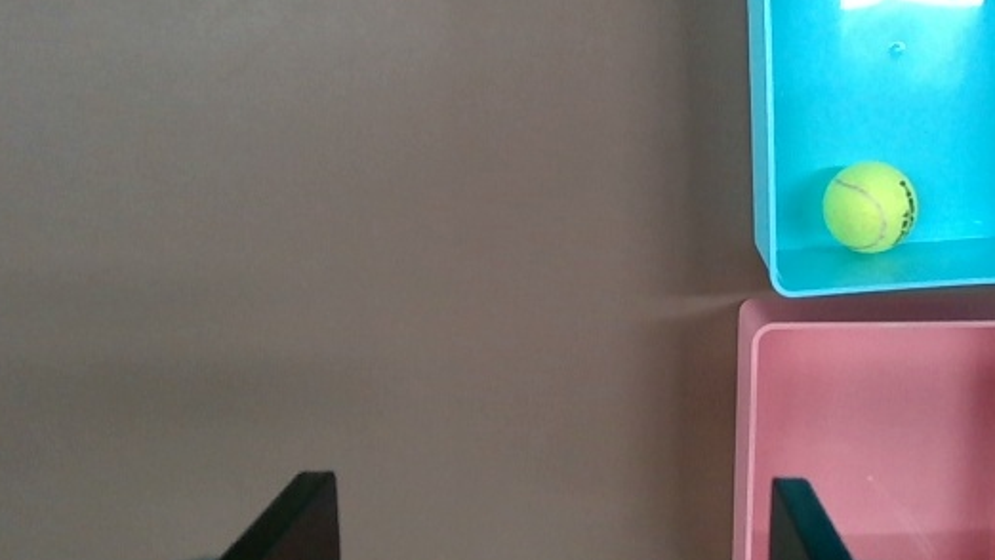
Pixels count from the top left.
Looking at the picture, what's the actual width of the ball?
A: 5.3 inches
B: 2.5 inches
B
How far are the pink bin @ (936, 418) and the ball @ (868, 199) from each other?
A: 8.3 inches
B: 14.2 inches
A
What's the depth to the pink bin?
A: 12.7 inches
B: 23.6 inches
B
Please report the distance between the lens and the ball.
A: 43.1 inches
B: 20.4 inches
B
